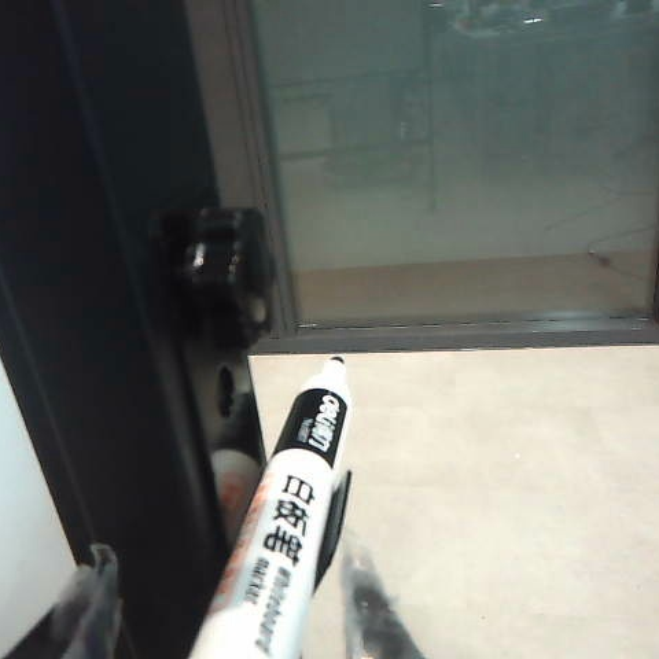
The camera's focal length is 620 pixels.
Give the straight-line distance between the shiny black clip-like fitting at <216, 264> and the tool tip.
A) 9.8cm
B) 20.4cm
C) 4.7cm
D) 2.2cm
C
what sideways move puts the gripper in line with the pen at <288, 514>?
0.9cm right
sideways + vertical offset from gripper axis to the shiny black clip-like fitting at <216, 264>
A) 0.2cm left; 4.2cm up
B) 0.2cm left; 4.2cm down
A
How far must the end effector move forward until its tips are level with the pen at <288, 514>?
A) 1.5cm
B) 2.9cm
A
